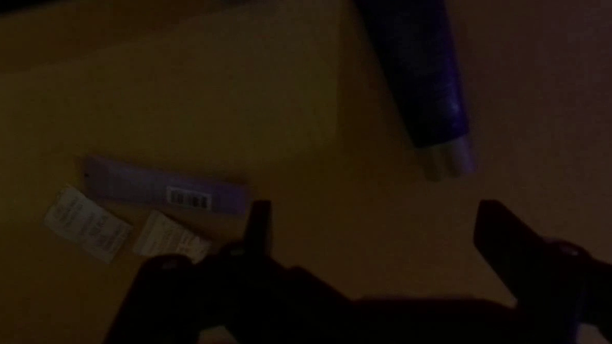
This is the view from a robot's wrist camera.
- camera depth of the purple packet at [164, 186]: 228 mm
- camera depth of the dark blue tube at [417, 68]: 202 mm
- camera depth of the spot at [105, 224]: 246 mm
